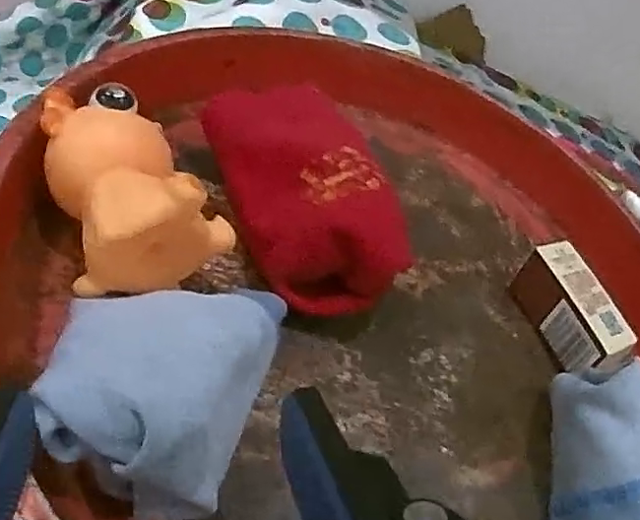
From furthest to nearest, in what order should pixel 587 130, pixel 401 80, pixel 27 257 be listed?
pixel 587 130 > pixel 401 80 > pixel 27 257

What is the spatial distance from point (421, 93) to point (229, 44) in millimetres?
105

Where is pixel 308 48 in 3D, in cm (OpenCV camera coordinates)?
(-0.2, -10.3, 28.7)

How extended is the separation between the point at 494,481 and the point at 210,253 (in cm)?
12.3

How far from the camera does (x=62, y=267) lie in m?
0.19

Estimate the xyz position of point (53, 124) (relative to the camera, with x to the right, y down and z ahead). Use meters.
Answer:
(-0.081, -0.042, 0.170)

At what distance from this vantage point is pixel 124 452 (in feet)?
0.39

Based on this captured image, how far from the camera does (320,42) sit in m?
0.29

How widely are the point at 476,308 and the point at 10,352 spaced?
177 mm

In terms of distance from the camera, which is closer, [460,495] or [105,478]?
[105,478]

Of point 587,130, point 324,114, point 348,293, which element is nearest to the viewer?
point 348,293

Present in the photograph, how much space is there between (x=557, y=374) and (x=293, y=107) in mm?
144

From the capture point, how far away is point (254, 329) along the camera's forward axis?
0.17 meters

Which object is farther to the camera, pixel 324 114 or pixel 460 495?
pixel 324 114

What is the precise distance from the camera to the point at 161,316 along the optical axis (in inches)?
6.04

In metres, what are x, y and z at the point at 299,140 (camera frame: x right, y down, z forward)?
(-0.006, -0.042, 0.211)

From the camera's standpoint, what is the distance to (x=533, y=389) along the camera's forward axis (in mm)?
226

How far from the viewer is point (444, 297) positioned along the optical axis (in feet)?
0.80

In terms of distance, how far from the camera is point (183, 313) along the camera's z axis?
0.513 feet

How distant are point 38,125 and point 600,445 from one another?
0.694 feet

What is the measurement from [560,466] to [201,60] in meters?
0.22

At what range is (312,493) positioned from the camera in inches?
3.87

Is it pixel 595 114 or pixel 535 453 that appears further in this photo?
pixel 595 114
